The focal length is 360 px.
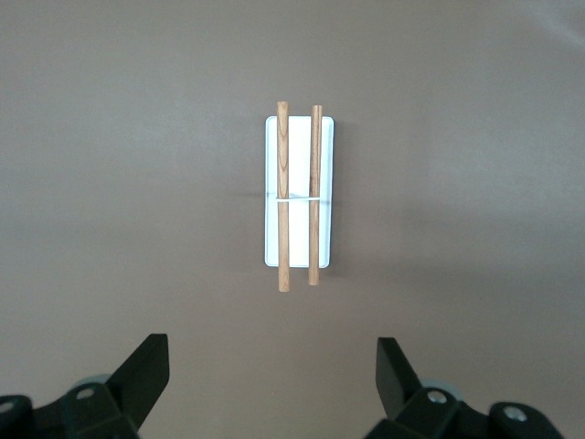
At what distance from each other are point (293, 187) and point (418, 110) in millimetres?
228

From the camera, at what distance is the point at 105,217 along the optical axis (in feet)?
1.956

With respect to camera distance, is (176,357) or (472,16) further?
(176,357)

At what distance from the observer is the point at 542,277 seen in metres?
0.579

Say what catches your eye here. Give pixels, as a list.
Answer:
- rack [301,197]

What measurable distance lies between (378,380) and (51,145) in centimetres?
64.2

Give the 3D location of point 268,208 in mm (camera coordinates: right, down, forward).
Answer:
(-44, -25, 578)

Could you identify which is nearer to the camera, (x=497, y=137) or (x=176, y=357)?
(x=497, y=137)

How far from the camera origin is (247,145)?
1.869 feet

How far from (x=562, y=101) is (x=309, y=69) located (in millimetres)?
392

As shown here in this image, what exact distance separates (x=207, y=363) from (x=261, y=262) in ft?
0.696

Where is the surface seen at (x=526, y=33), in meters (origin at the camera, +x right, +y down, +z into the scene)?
(0.347, -0.286, 0.528)

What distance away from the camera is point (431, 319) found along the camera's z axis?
0.597 m

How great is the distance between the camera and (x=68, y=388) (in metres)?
0.643

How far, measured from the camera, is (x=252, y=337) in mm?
616

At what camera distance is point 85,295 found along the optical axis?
0.617 metres

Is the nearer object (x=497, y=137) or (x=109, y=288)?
(x=497, y=137)

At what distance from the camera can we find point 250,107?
0.560 meters
